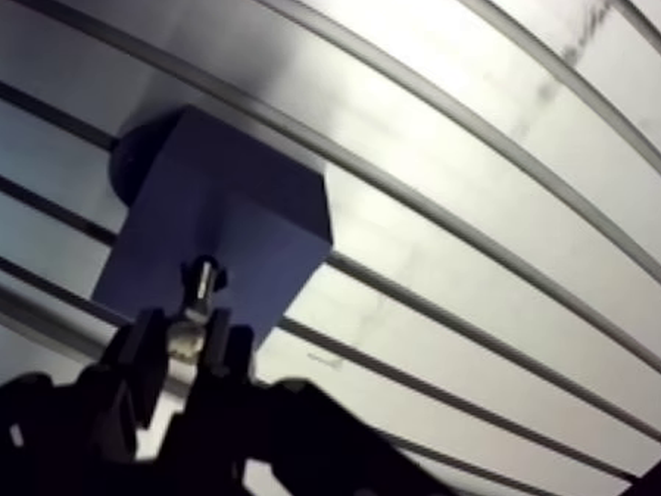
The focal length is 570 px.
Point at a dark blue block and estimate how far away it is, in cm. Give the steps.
Location: (227, 202)
Endpoints: (128, 205), (330, 246)
Apparent size = √((330 - 128)² + (246 - 205)²) = 206 px
Physical size ≈ 7.8 cm
Depth = focal length · physical size / apparent size = 570 · 7.8 / 206 = 21.6 cm
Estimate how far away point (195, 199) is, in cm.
20.4
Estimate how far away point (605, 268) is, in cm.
30.0
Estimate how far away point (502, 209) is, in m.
0.281
